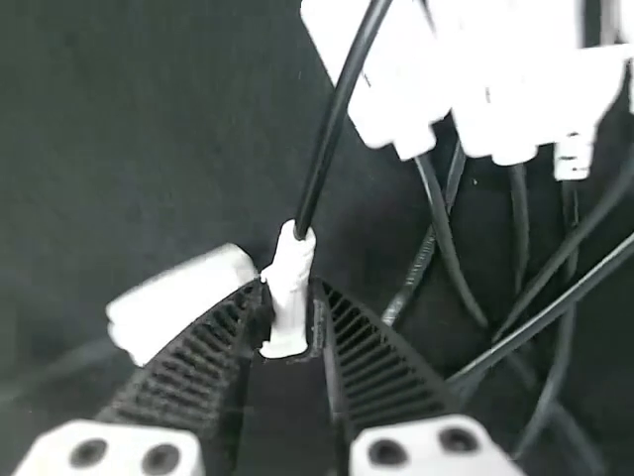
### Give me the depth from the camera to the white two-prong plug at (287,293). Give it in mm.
Around 125 millimeters.

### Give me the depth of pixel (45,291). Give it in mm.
Around 186 millimeters.

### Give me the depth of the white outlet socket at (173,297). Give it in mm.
Around 156 millimeters.

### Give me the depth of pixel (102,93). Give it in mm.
Around 161 millimeters.

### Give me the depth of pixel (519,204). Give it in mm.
Around 147 millimeters.

